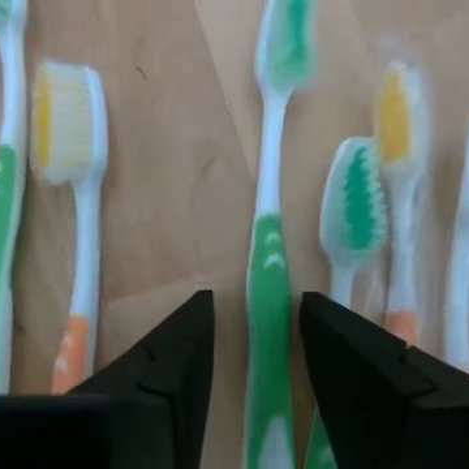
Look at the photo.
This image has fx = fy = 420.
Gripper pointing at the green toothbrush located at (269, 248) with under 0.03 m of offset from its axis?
Yes
